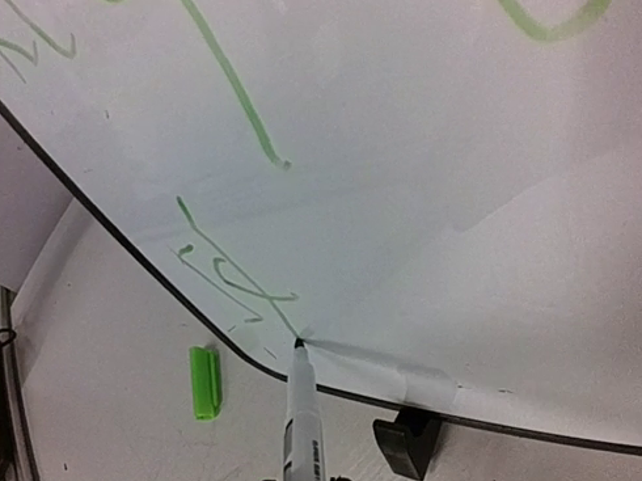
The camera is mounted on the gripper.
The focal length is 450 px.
State how much farther from the camera the point at (93, 355) is than the point at (163, 409). (Unit: inches) Use a full sentence. Answer: The camera's distance to the point at (93, 355) is greater than its distance to the point at (163, 409) by 2.9 inches.
State how much farther from the camera the point at (575, 346) is than the point at (628, 53). (Unit: inches) Use a full sentence. Answer: The camera's distance to the point at (575, 346) is greater than its distance to the point at (628, 53) by 1.7 inches.
State how much farther from the camera the point at (270, 468) is than the point at (451, 472). (Unit: inches) Use a full sentence. Answer: The camera's distance to the point at (270, 468) is greater than its distance to the point at (451, 472) by 1.7 inches.
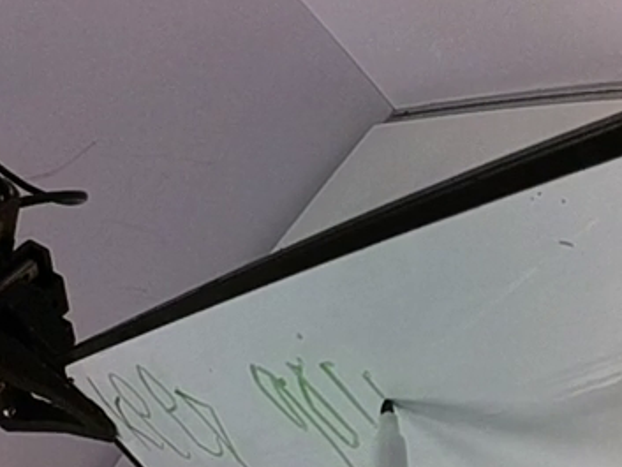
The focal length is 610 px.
State how much farther from the camera the point at (141, 332) is than the point at (441, 314). (Unit: inches) Use a full sentence. Answer: The camera's distance to the point at (141, 332) is greater than its distance to the point at (441, 314) by 3.0 inches.
State how much farther from the camera the point at (420, 159) is than the point at (559, 351). (Unit: inches) Use a full sentence. Answer: The camera's distance to the point at (420, 159) is greater than its distance to the point at (559, 351) by 21.6 inches.
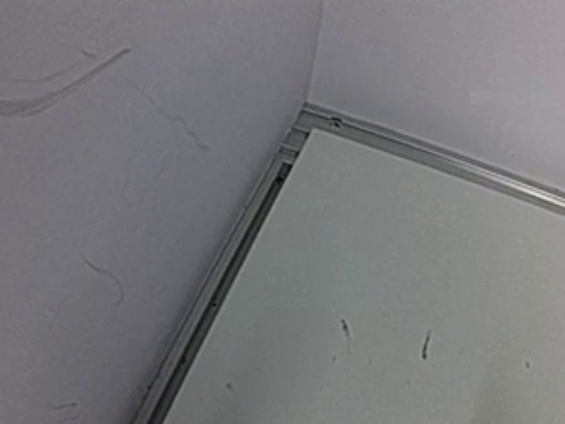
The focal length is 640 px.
State how much farther from the camera the point at (432, 287) is than the point at (141, 295). (Unit: inches) Use a full sentence. Answer: The camera's distance to the point at (432, 287) is greater than its distance to the point at (141, 295) by 5.2 inches.
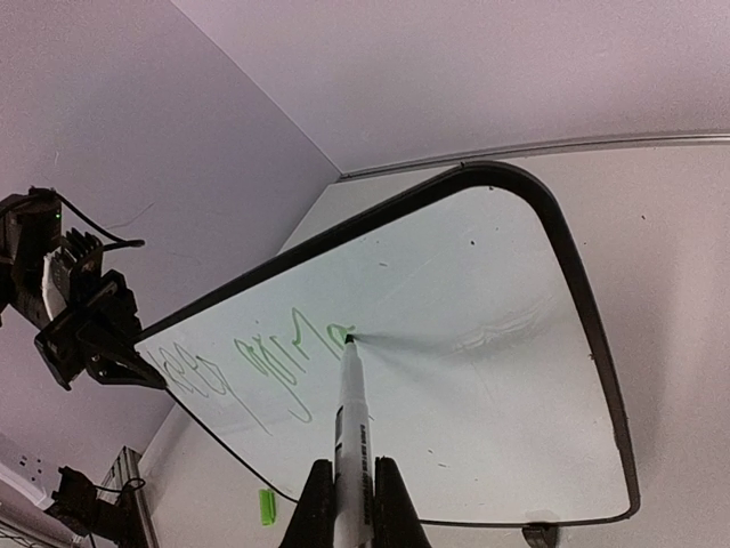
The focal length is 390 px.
State how much farther from the camera the point at (177, 142) is than the point at (431, 42). (Unit: inches) Use a full sentence. Answer: The camera's distance to the point at (177, 142) is greater than its distance to the point at (431, 42) by 8.4 inches.
